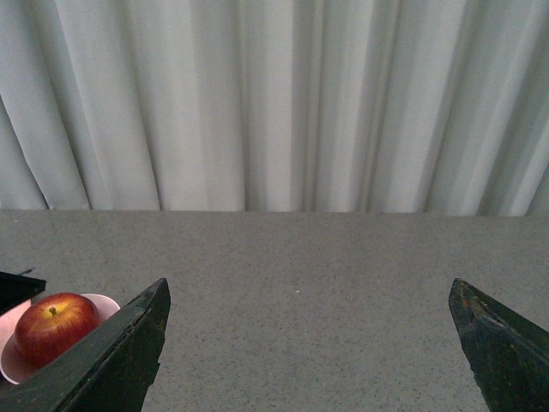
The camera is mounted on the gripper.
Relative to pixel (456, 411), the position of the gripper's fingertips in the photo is higher.
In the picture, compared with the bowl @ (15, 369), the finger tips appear higher.
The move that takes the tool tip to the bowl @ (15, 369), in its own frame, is 27.9 cm to the left, 25.1 cm down and 14.6 cm forward.
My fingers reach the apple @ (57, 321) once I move 23.3 cm to the left, 20.5 cm down and 16.8 cm forward.
